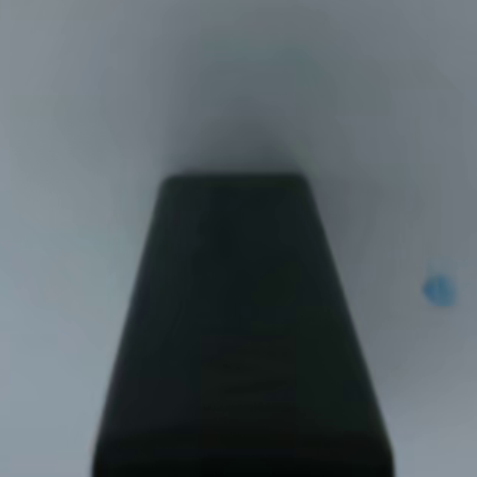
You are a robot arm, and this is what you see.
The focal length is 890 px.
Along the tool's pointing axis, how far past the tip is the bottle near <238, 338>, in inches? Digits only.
0.2
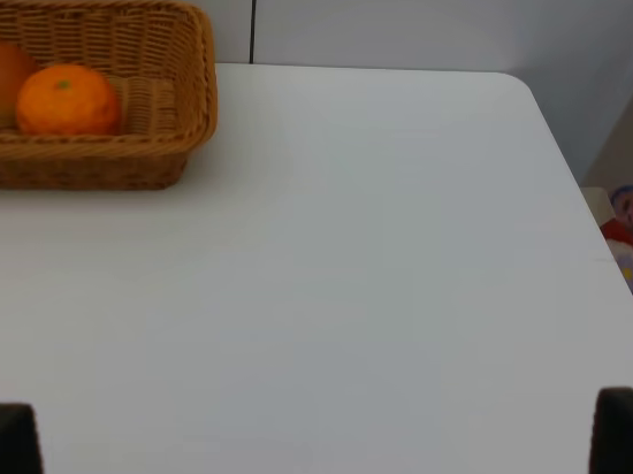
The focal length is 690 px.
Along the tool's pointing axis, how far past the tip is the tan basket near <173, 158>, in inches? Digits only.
15.1
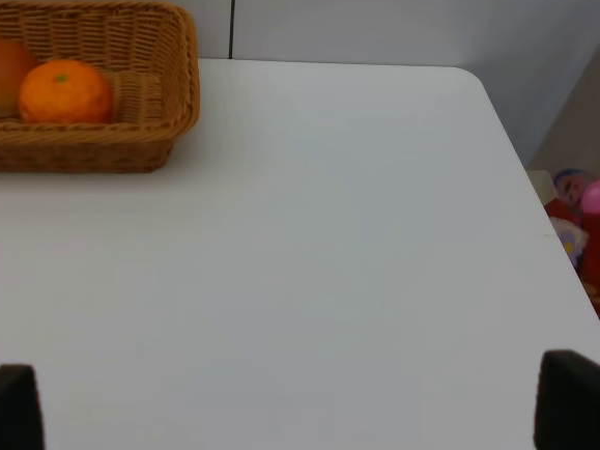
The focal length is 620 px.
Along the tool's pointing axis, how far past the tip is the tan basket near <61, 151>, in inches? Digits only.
15.1
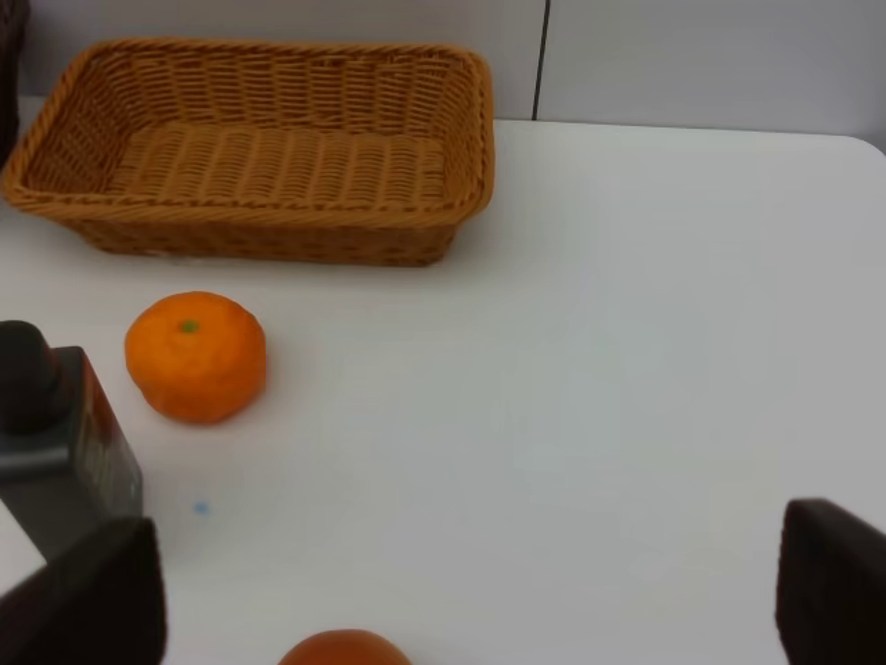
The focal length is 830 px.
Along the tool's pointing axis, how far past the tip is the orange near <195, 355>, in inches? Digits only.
11.8
